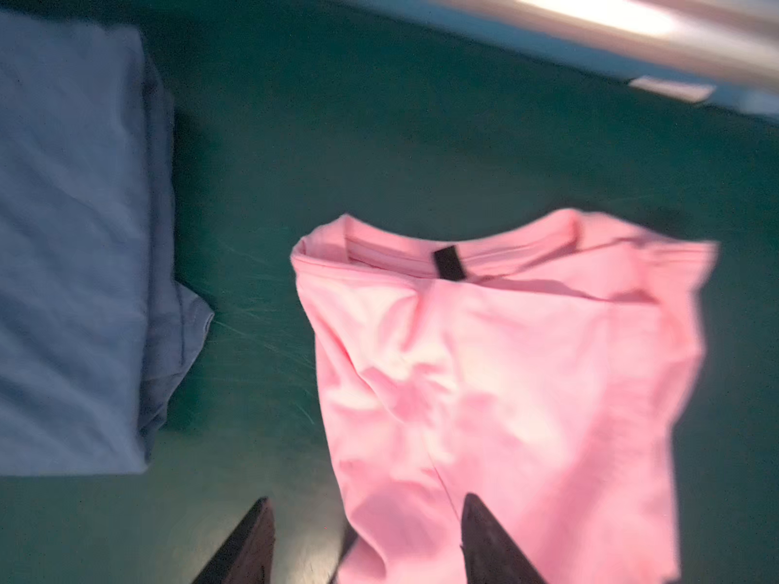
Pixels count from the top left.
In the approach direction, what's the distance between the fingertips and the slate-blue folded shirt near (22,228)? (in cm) ~9.8 cm
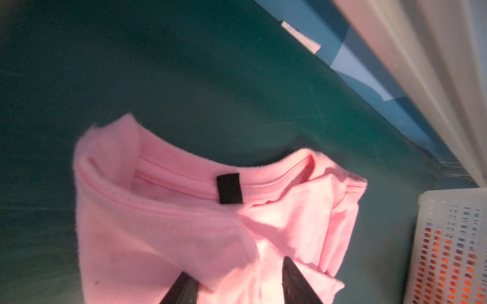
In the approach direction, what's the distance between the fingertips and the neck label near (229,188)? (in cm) ~3.5 cm
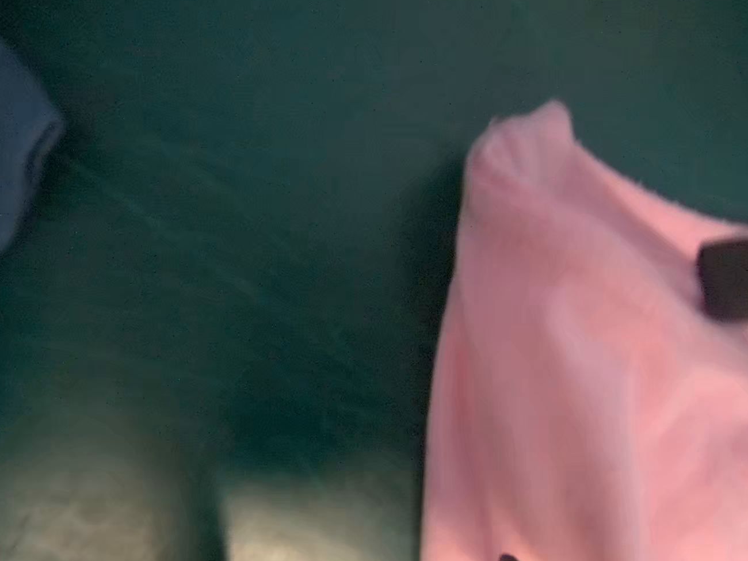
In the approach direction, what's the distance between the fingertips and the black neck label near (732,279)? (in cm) ~4.3 cm
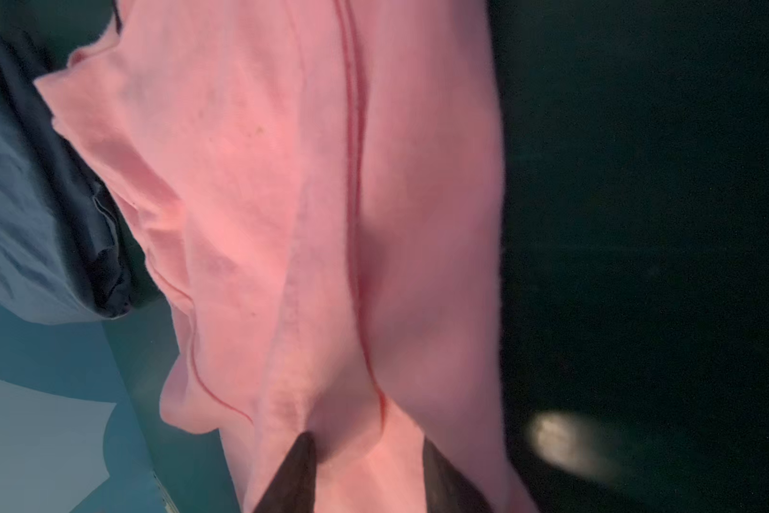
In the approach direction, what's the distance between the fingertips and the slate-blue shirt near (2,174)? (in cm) ~19.2 cm
